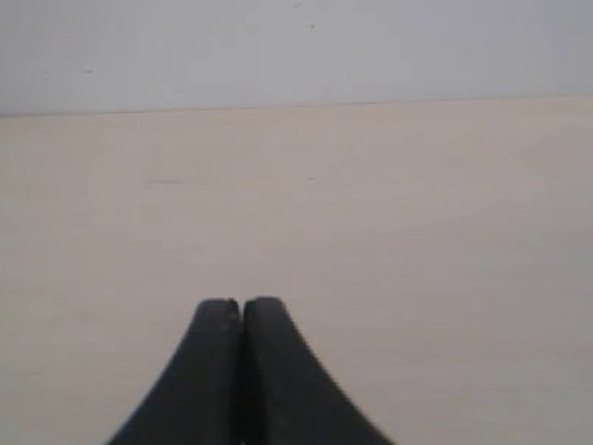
[request] how much farther is point <467, 91> compared to point <115, 323>
Tell me briefly.
[reply] 11.2 inches.
[request] Which has more distance from the camera: point <219, 244> or point <447, 97>? Tell me briefly.
[reply] I think point <447, 97>.
[request] What depth would a depth sensor at the camera report for point <556, 413>? Tell me briefly.
[reply] Its depth is about 14.6 inches.
[request] What depth would a depth sensor at the camera report for point <136, 301>? Tell me briefly.
[reply] Its depth is about 16.7 inches.
[request] What is the depth value of point <8, 343>? Tell me briefly.
[reply] That's 15.4 inches.
